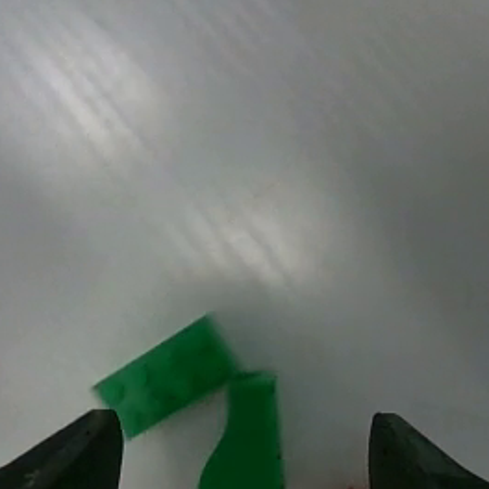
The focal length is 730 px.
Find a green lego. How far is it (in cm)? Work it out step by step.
Location: (188, 367)
Opposite edges: (151, 351), (185, 406)
Apparent size = √((185 − 151)² + (406 − 351)²) = 65 px
Actual size ≈ 1.5 cm
Depth = focal length × actual size ÷ apparent size = 730 × 1.5 ÷ 65 = 16.8 cm
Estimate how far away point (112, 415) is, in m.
0.15
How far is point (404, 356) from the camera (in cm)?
17.2
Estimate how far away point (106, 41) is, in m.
0.17
